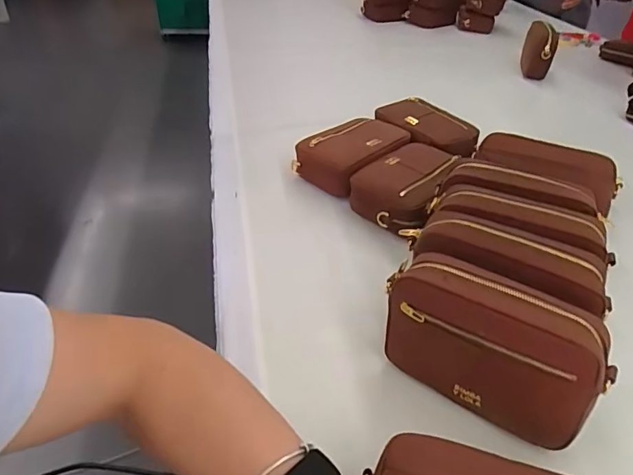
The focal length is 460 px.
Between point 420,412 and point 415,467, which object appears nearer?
point 415,467

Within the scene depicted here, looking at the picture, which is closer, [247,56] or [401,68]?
[401,68]

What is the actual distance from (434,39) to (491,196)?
109.2 centimetres

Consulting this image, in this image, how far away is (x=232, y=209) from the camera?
73.9 centimetres

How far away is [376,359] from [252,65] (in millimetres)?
1331

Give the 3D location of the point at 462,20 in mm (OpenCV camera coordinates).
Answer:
(516, -765, 1544)

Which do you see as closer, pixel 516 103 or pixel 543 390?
pixel 543 390

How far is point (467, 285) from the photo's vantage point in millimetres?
412

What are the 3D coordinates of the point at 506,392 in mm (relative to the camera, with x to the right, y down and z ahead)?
(171, 137, 413)

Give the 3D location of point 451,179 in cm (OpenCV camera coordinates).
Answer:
(17.0, -7.4, 56.7)

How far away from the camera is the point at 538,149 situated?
628mm

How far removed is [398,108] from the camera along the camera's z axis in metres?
0.85

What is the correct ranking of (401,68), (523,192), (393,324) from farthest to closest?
(401,68), (523,192), (393,324)

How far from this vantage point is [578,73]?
1175 millimetres

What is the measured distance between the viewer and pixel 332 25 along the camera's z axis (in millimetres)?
1513

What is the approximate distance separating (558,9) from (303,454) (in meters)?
1.93

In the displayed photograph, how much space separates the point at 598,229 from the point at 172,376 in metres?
0.45

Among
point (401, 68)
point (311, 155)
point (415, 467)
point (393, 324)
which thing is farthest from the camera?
point (401, 68)

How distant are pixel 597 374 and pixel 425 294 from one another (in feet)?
0.49

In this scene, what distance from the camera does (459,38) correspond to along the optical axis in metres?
1.42

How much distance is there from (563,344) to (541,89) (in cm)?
99.2

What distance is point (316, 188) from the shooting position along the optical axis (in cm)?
74.7

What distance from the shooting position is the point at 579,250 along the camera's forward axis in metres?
0.45
